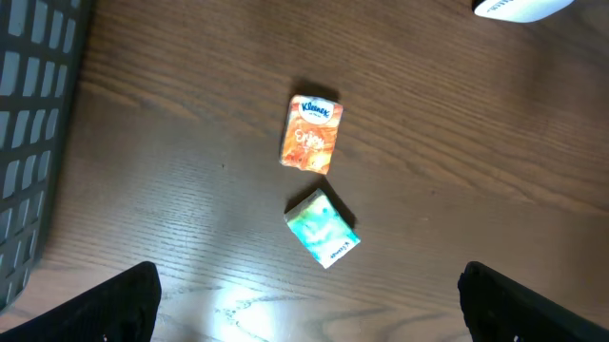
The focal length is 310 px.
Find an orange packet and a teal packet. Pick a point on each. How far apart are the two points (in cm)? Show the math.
Orange packet: pixel (314, 113), depth: about 31.0 cm
Teal packet: pixel (320, 228), depth: about 33.2 cm
Difference in the image plane: about 12.0 cm
Depth difference = 33.2 - 31.0 = 2.2 cm
Total distance = sqrt(difference in the image plane^2 + depth difference^2) = sqrt(12.0^2 + 2.2^2) = 12.2 cm
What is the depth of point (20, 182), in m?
0.222
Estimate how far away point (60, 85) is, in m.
0.245
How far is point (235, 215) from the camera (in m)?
0.345
